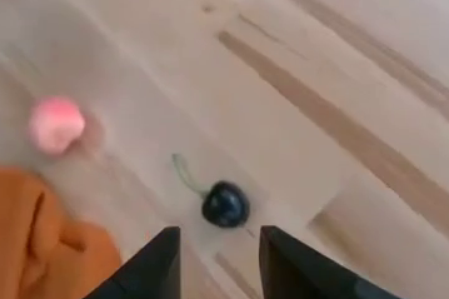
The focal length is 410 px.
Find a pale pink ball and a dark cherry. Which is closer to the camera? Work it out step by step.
Pale pink ball: at (58, 123), depth ~ 23.2 cm
Dark cherry: at (224, 209), depth ~ 20.6 cm
Depths: 20.6 < 23.2
Closer to the camera: dark cherry
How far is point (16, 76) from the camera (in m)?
0.274
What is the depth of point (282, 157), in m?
0.221
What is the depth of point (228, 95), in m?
0.234
